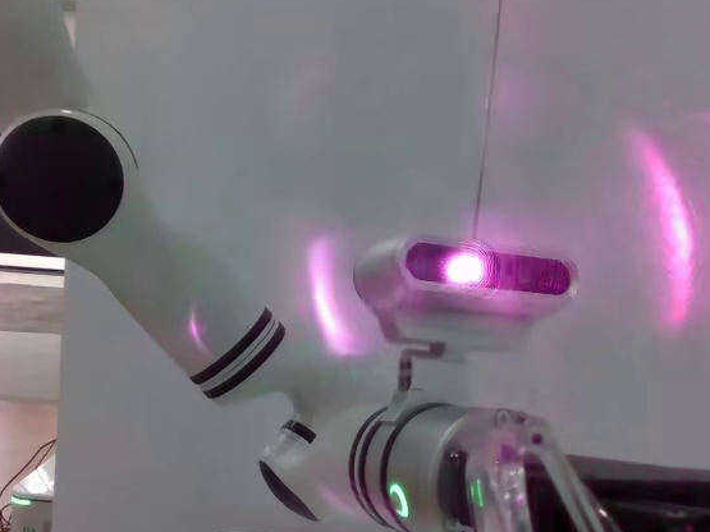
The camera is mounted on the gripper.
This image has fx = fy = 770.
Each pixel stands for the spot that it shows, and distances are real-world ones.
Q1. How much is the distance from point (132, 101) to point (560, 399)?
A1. 48.8 cm.

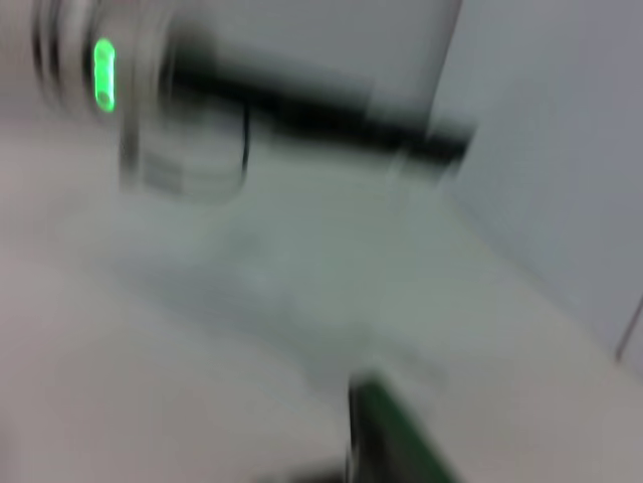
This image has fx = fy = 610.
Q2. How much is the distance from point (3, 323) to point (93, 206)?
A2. 15.2 cm.

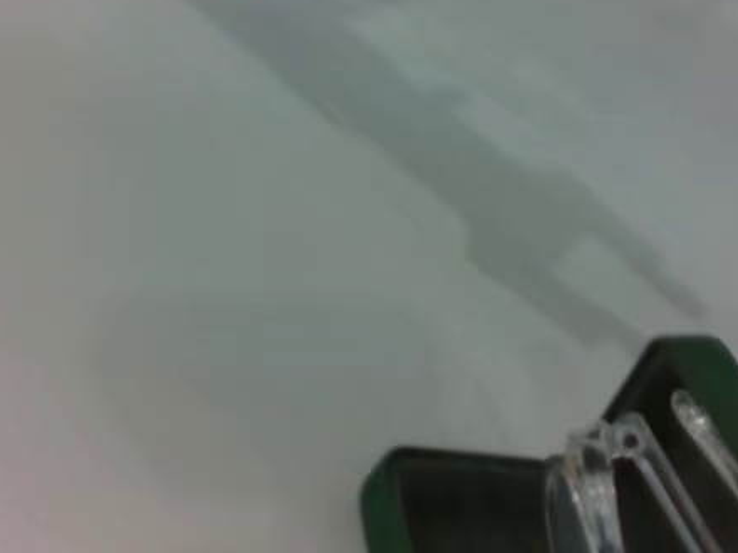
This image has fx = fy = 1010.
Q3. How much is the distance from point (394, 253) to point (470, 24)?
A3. 19.8 cm.

